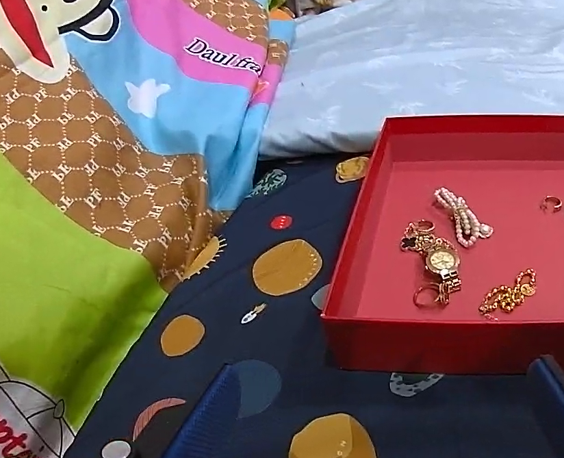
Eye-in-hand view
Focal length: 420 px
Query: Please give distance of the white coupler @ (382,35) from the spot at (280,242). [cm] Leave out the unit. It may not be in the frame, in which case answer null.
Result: null
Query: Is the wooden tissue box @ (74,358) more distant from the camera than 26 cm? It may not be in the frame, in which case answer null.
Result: null
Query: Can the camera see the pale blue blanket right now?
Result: yes
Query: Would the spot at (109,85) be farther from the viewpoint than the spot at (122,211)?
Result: yes
